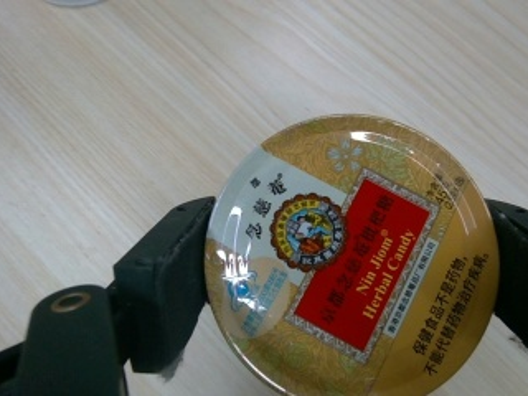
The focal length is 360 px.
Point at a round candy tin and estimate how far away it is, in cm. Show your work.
Pixel: (350, 263)
Edges: (207, 253), (497, 257)
Size in pixels = √((497 - 207)² + (257 - 253)²) = 290 px
True size ≈ 6.2 cm
Depth = focal length · true size / size in pixels = 360 · 6.2 / 290 = 7.7 cm
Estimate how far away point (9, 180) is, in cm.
15.9
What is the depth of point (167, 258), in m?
0.06
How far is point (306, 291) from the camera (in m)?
0.07
